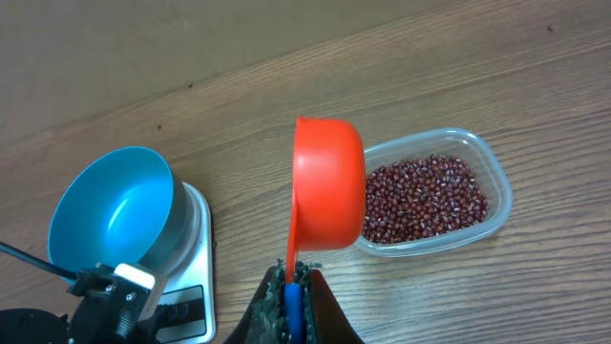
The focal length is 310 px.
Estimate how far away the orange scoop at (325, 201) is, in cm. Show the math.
Physical size ≈ 2.3 cm
Endpoints: (292, 200), (364, 204)
Size in the image = √((364 - 292)² + (204 - 200)²) = 72 px
Depth = focal length × physical size / size in the image = 310 × 2.3 / 72 = 9.9 cm
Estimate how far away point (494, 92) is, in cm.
41.4
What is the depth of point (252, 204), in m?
0.43
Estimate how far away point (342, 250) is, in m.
0.37
